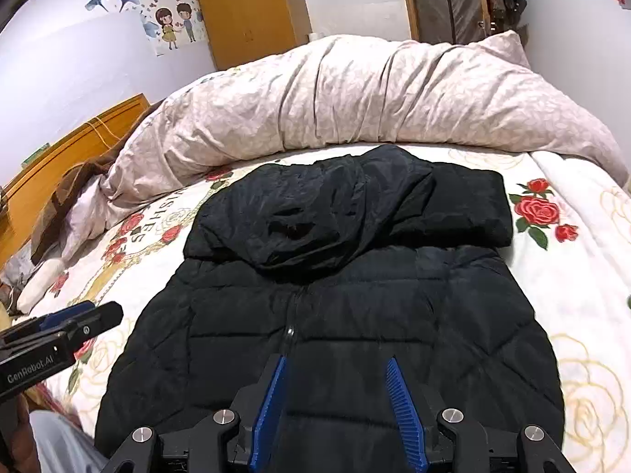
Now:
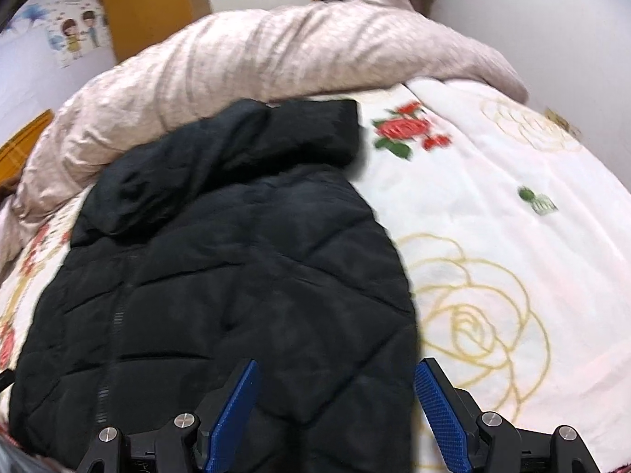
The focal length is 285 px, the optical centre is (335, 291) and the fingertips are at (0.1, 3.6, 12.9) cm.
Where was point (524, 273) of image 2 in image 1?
[623, 375]
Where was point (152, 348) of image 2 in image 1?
[336, 412]
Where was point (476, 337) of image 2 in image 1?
[588, 425]
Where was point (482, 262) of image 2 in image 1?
[598, 364]
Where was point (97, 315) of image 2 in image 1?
[248, 356]
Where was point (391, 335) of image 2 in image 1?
[548, 425]
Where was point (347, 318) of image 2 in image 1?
[521, 409]
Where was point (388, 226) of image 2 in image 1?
[544, 326]
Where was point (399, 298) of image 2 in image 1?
[557, 397]
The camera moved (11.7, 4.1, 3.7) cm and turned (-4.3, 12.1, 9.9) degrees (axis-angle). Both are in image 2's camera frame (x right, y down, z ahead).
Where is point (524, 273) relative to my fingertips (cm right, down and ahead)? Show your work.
Same point in image 1: (623, 375)
Lens distortion: too large to triangulate
Estimated depth ~ 20.2 cm
Right of the camera ~ 16.0 cm
Down from the camera ~ -1.6 cm
From the fingertips = (right, down, depth) - fingertips = (16.0, -1.6, 20.2) - (0.1, 3.6, 12.9) = (15.9, -5.2, 7.3) cm
Would the fingertips close on that exact spot? no
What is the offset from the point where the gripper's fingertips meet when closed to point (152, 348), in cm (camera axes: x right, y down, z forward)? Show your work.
Same point in image 1: (336, 412)
Lens distortion: too large to triangulate
Estimated depth ~ 18.9 cm
Right of the camera ~ -14.7 cm
Down from the camera ~ 4.6 cm
From the fingertips = (right, down, depth) - fingertips = (-14.7, 4.6, 18.9) - (0.1, 3.6, 12.9) = (-14.8, 1.0, 6.0) cm
Would the fingertips close on that exact spot? no
